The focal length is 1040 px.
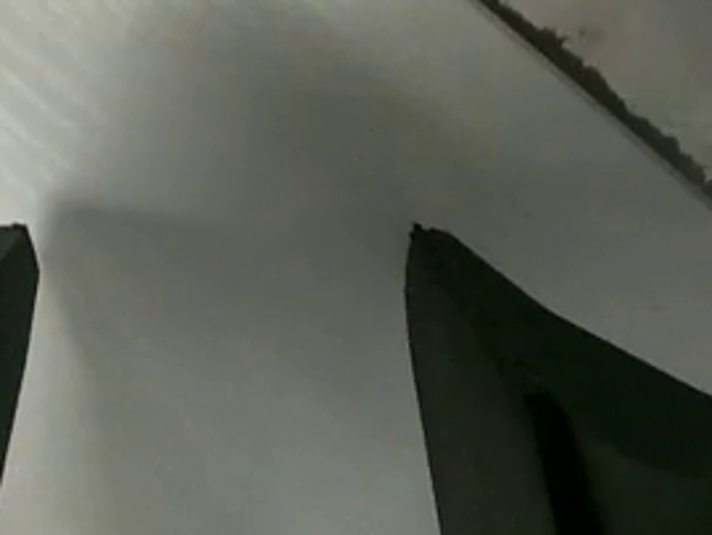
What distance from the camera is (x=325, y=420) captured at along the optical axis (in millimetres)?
163

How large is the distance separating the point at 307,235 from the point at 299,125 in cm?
1.7

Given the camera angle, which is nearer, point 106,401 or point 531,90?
point 531,90

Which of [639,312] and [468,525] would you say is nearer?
[468,525]

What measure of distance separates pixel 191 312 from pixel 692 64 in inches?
3.14

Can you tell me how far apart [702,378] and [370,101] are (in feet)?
0.204

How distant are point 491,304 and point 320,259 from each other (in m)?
0.046

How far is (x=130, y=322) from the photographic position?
0.525 feet

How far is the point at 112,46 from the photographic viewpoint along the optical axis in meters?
0.145

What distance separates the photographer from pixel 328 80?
0.145 metres

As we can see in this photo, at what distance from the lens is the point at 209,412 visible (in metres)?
0.164

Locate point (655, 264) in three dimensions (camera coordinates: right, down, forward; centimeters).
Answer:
(4.2, -0.1, 15.1)

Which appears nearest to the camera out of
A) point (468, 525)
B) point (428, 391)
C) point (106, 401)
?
point (468, 525)

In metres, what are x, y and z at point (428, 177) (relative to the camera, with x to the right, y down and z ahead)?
(0.010, -0.013, 0.149)

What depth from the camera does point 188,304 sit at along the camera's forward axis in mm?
158

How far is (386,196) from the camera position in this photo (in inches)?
5.91

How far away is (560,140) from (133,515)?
0.091 metres

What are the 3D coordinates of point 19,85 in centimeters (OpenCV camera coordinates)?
(-5.0, -2.7, 14.8)

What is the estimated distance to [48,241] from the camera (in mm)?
156

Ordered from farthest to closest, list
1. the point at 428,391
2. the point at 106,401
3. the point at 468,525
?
the point at 106,401, the point at 428,391, the point at 468,525

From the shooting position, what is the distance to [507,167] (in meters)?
0.147

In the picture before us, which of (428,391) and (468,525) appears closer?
(468,525)

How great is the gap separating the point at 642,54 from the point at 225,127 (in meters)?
0.058
